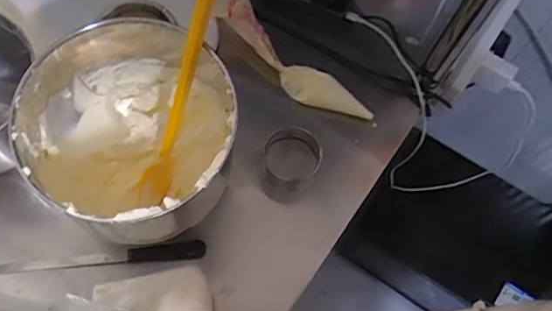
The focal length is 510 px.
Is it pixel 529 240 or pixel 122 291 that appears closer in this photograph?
pixel 122 291

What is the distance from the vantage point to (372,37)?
756 millimetres

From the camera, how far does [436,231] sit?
4.245ft

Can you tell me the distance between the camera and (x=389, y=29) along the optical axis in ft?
2.427

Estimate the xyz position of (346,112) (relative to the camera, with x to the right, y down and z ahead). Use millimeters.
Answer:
(95, -58, 723)

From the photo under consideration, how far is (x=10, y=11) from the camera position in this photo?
2.429 feet

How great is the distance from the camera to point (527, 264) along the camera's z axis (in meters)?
1.295

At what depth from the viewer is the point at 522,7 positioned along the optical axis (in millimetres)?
857

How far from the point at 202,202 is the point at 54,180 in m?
0.179

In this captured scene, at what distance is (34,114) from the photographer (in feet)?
1.729

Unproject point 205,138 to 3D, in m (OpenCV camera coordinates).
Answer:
(-0.084, -0.019, 0.593)

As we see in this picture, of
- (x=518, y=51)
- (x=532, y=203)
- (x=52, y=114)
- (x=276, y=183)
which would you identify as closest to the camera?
(x=52, y=114)

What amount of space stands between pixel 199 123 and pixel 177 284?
0.194 meters

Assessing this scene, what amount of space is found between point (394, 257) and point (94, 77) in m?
0.940

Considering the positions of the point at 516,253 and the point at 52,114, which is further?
the point at 516,253

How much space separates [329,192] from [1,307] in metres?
0.672

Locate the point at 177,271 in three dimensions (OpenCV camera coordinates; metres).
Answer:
(-0.120, 0.140, 0.601)

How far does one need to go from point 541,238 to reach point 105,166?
108.7 cm

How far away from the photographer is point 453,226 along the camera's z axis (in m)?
1.291

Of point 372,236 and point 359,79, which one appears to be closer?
point 359,79

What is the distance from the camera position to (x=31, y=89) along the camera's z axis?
0.514 m

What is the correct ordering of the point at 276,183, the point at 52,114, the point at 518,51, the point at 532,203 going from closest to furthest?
the point at 52,114, the point at 276,183, the point at 518,51, the point at 532,203

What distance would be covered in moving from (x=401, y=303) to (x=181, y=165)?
0.927 m
